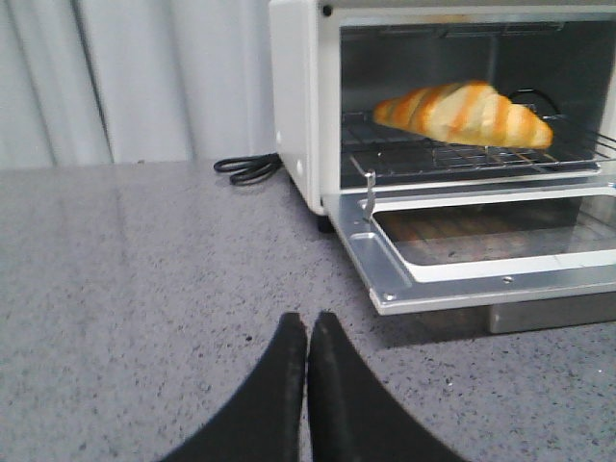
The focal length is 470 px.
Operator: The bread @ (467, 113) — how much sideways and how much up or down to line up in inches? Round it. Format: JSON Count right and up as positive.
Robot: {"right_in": 5, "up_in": 0}
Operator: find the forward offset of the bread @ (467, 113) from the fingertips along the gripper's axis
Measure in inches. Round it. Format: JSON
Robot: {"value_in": 12}
